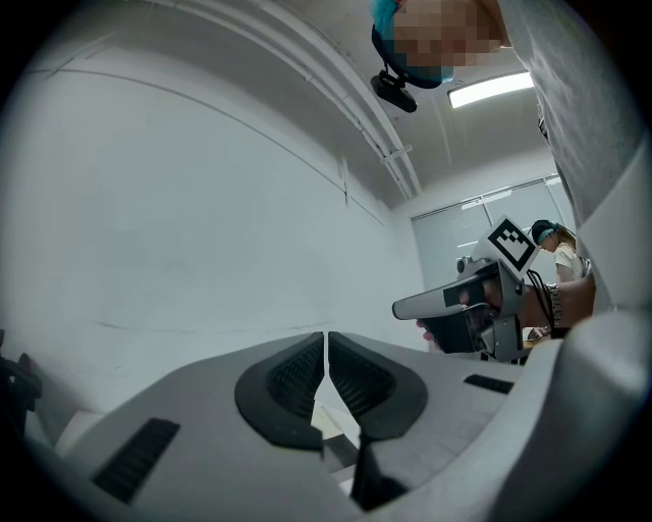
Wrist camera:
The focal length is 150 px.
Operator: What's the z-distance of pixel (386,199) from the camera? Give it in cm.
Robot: About 239.7 cm from the camera.
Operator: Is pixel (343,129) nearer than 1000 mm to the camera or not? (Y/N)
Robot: N
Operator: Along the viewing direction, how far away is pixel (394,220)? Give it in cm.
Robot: The camera is 227.0 cm from pixel (394,220).
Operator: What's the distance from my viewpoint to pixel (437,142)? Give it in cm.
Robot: Pixel (437,142) sits about 178.6 cm away.
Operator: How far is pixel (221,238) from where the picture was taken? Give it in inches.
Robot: Roughly 20.7 in from the viewpoint.
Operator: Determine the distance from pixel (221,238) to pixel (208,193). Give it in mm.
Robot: approx 199 mm
